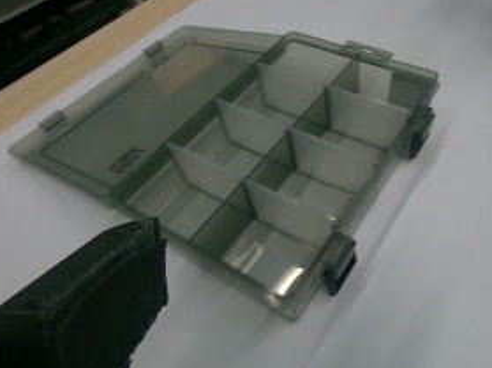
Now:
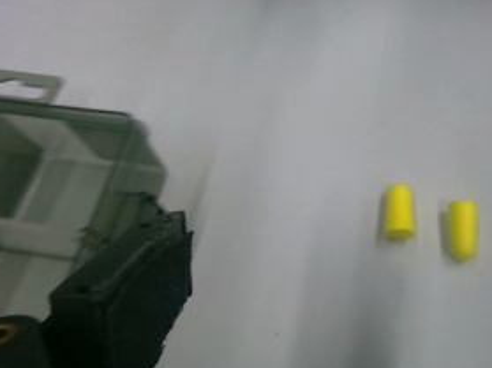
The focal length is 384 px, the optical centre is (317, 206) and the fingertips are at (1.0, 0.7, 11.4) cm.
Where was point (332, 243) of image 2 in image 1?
out of view
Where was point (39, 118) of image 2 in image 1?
[379, 68]
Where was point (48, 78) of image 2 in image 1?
[385, 51]
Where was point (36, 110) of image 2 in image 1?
[382, 61]
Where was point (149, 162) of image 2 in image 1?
[428, 106]
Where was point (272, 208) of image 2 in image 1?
[486, 152]
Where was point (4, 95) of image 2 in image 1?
[364, 55]
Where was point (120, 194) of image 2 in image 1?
[410, 121]
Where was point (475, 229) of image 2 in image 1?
out of view
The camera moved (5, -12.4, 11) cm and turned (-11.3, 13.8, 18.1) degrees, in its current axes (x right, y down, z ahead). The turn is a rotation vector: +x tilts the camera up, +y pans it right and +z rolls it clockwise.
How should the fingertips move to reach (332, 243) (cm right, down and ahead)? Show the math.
Same point in image 1: out of view, so can't triangulate
Depth ~ 17.1 cm
Right of the camera = (x - centre x) * depth / focal length = (332 - 317) * 17.1 / 384 = 0.7 cm
Down from the camera = (y - centre y) * depth / focal length = (243 - 206) * 17.1 / 384 = 1.6 cm
From the fingertips = (right, down, depth) - fingertips = (0.7, 1.6, 17.1) - (1.0, 0.7, 11.4) = (-0.3, 0.9, 5.7) cm
Between the fingers? no
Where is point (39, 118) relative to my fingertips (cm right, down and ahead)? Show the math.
Same point in image 1: (379, 68)
Lens distortion: small
With the camera's turn undone = (379, 68) rotated by (11.3, -13.8, -18.1) degrees = (225, -24)
Disparity in x = 225 - 39 = 186 px
Pixels from centre = 225 - 317 = -92 px
Depth = (focal length * move right - pixels from centre * move ahead) / disparity = (384 * 5 - (-92) * 11) / 186 = (1920 - (-1012)) / 186 = 2932 / 186 = 15.8 cm
Right of the camera ~ -11.6 cm
Down from the camera ~ -3.6 cm
From the fingertips = (right, down, depth) - fingertips = (-11.6, -3.6, 15.8) - (1.0, 0.7, 11.4) = (-12.6, -4.3, 4.4) cm
Between the fingers? no
